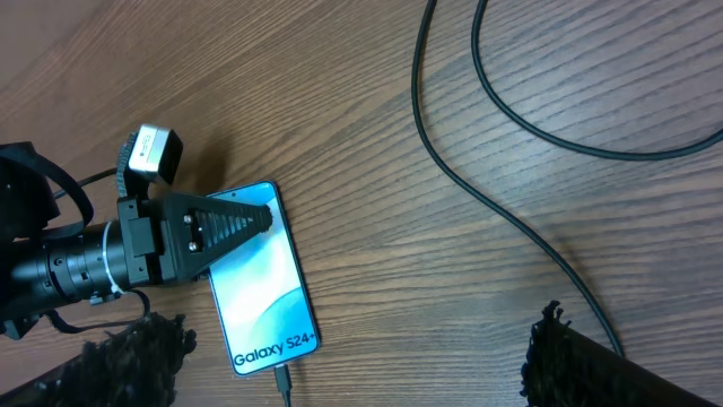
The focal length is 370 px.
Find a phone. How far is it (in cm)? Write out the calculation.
Location: (257, 280)
Edges: (212, 289), (299, 266)
Apparent size = sqrt((299 - 212)**2 + (289 - 266)**2) = 90 px
Physical size ~ 7.9 cm
Depth = focal length * physical size / apparent size = 370 * 7.9 / 90 = 32.5 cm
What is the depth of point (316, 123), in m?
0.32
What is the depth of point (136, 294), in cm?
43.8
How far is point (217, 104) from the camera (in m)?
0.38
